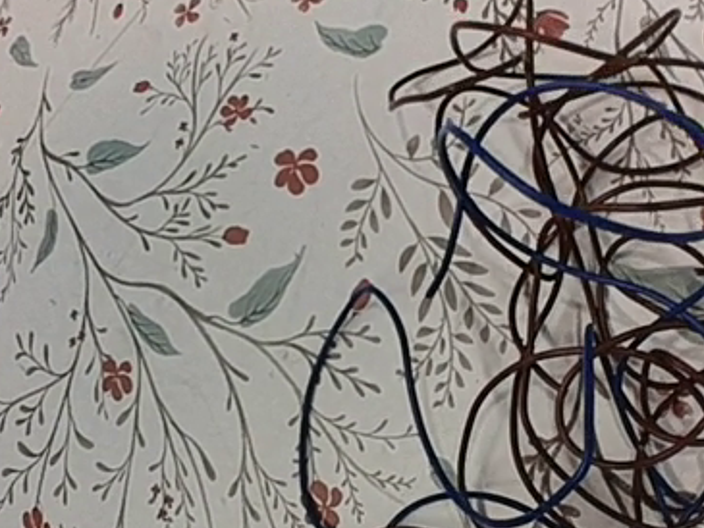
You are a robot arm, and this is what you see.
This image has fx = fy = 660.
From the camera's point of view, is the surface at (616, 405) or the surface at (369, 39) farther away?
The surface at (369, 39).
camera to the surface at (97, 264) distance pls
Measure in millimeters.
234 millimetres.
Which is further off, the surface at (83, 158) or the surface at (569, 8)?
The surface at (83, 158).
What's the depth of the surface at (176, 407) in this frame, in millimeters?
207 millimetres.
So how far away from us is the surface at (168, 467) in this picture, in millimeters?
203 millimetres.
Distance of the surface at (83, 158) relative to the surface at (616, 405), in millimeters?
215 millimetres.
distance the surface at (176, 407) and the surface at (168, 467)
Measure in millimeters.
20 millimetres.
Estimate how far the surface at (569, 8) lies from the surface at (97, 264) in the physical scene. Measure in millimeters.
188 millimetres.
